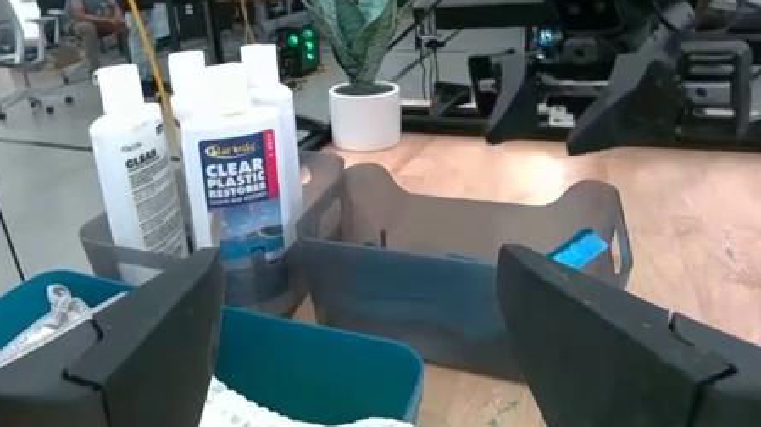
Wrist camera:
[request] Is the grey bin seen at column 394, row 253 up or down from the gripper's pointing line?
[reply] down
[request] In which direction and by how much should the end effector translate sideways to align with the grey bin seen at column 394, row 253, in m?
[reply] right: 0.039 m
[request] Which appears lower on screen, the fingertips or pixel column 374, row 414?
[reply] pixel column 374, row 414
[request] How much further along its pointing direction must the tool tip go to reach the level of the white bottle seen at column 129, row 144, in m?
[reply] 0.246 m
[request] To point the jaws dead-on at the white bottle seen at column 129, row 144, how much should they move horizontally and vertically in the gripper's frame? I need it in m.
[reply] left: 0.127 m, down: 0.052 m
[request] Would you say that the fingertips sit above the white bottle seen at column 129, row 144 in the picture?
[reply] no
